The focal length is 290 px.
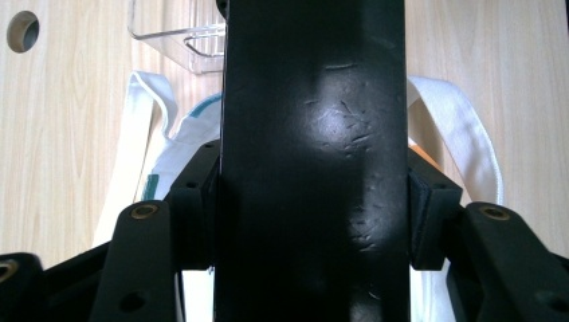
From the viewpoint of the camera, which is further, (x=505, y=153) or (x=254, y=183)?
(x=505, y=153)

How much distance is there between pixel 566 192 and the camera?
0.658 feet

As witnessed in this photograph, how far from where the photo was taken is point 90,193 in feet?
0.975

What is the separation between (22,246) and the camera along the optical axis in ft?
1.031

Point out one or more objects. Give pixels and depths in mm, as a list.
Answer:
- black block (316, 167): 81 mm

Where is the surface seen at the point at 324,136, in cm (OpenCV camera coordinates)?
(1.1, -0.7, 8.1)

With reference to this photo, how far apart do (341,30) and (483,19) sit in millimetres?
203

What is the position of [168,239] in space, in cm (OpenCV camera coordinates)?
(-2.5, 1.7, 6.2)

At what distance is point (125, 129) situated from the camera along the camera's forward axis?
0.291 meters

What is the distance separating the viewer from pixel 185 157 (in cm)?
20.2

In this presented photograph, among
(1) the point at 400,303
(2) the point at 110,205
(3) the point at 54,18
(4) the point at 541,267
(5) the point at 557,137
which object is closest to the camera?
(4) the point at 541,267

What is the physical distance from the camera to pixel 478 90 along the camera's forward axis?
0.217 meters

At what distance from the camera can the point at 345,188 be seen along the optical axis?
0.263 feet

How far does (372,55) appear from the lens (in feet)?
0.268

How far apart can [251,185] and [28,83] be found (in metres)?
0.383

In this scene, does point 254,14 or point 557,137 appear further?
point 557,137

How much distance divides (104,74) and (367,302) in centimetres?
33.3

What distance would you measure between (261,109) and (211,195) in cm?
2.7
